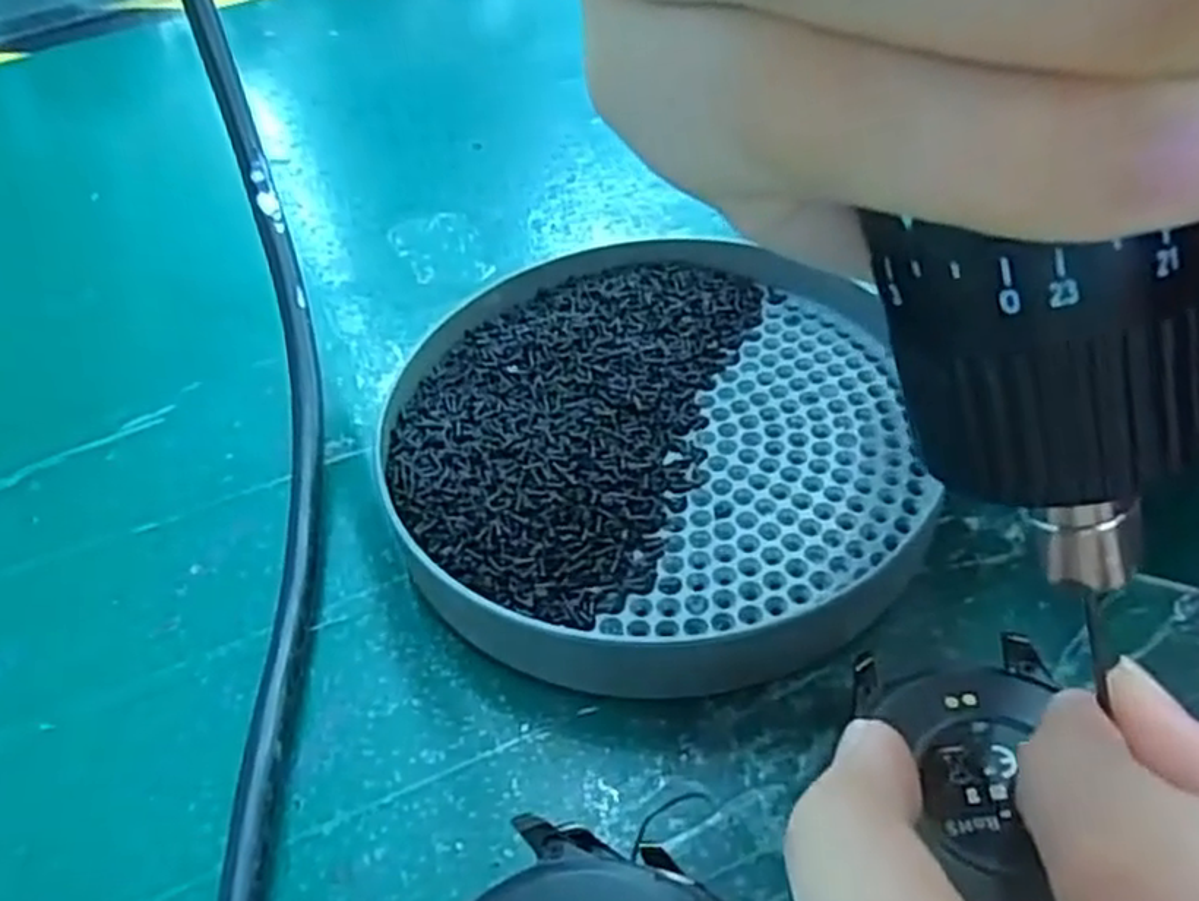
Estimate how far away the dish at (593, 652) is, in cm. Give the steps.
Endpoints: (378, 489), (940, 489)
Real size ≈ 11.8 cm
Apparent size = 940 - 378 = 562 px
Focal length ≈ 960 px
Distance = focal length · real size / apparent size = 960 · 11.8 / 562 = 20.2 cm
